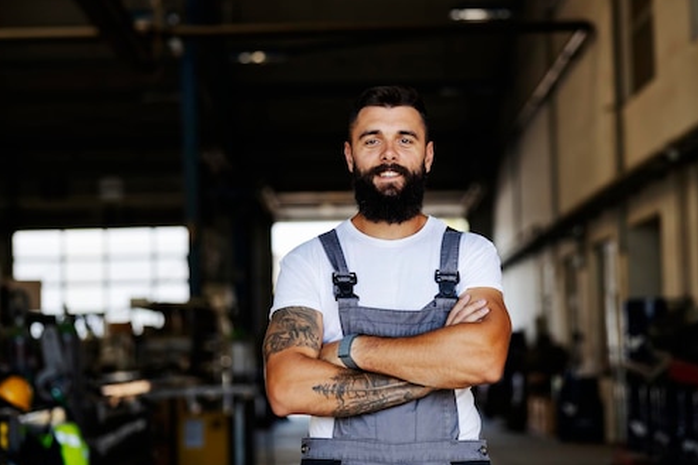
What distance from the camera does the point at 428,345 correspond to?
7.97 ft

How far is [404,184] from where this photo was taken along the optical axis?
99.4 inches

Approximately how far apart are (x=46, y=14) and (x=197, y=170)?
4800mm

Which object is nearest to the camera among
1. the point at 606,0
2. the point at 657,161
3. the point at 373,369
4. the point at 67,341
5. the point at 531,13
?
the point at 373,369

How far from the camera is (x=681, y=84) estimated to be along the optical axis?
11369 mm

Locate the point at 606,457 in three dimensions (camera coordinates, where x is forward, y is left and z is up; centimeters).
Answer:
(1345, -272, -237)

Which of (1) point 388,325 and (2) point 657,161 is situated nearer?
(1) point 388,325

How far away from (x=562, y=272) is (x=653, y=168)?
688 cm

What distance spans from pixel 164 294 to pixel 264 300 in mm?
3936

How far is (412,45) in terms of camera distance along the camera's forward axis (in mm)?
21749

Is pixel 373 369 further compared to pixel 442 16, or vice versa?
pixel 442 16

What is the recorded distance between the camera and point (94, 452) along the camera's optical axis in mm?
8040

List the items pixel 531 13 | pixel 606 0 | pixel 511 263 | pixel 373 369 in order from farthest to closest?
pixel 511 263, pixel 531 13, pixel 606 0, pixel 373 369

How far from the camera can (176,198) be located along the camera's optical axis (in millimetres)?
28574

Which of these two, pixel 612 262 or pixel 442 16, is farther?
pixel 442 16

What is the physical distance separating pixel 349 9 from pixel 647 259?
24.4ft

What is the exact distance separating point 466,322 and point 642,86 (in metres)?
11.5

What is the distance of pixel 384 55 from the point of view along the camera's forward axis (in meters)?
21.9

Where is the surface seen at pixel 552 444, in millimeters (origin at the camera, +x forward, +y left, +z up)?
(15643, -2497, -2601)

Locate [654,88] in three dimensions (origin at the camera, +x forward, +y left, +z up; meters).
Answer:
(12.42, -2.98, 1.41)

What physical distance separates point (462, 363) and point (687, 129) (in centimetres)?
883

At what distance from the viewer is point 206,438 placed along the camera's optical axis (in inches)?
453

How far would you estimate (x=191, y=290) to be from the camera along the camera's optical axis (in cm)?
1558
